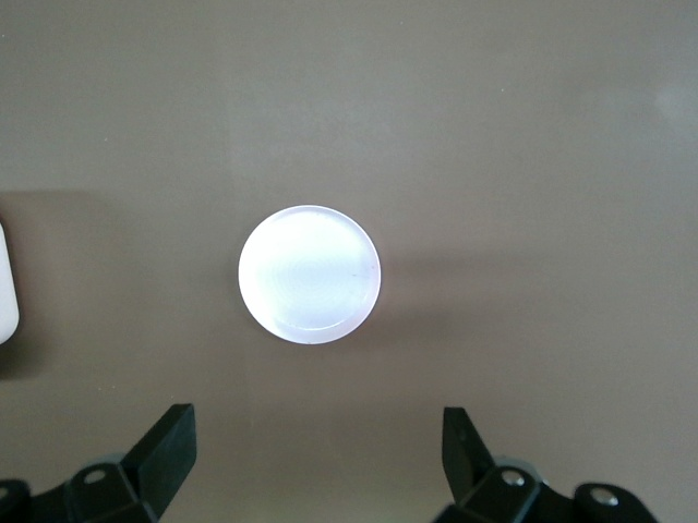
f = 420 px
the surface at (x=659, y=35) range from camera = 20.4 inches
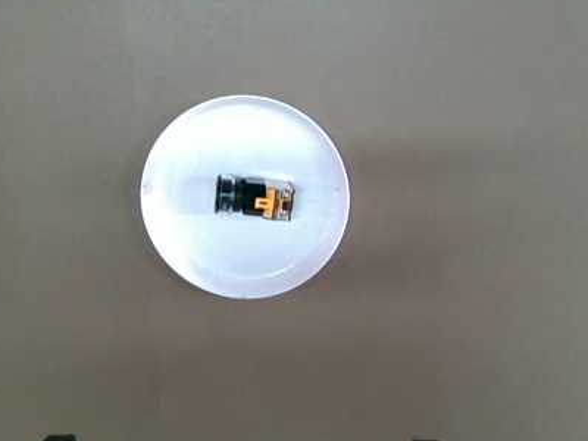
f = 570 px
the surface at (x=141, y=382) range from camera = 22.6 inches
